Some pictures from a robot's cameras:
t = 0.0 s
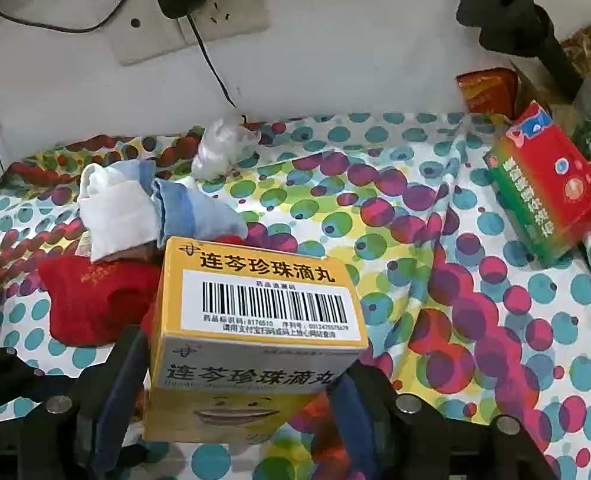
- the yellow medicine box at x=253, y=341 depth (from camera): 3.0 inches
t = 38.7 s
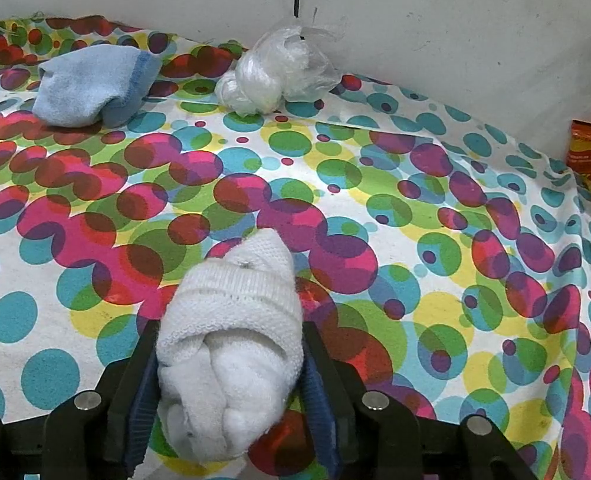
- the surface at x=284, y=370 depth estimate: 3.5 inches
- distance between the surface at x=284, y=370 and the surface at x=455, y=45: 9.9 inches
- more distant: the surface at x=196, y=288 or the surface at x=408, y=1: the surface at x=408, y=1
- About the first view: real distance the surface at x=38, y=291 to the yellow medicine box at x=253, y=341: 12.9 inches
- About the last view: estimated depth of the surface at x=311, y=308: 5.4 inches
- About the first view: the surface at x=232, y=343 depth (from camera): 2.9 inches
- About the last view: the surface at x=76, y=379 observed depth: 4.0 inches
